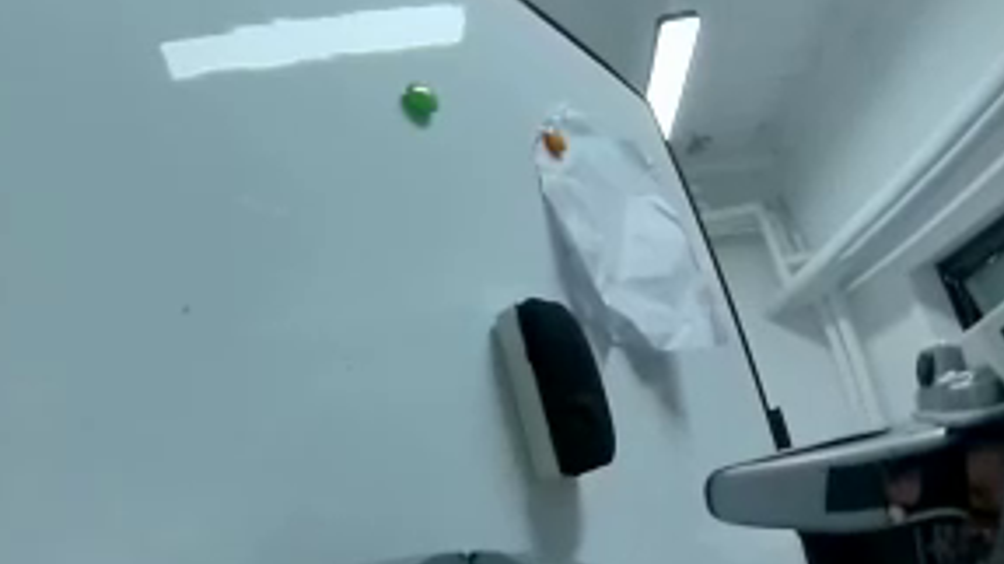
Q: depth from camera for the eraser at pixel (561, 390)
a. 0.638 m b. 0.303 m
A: b
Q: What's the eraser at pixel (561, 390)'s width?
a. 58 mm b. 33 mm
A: a
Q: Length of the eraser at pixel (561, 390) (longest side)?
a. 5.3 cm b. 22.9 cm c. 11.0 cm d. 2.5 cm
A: c
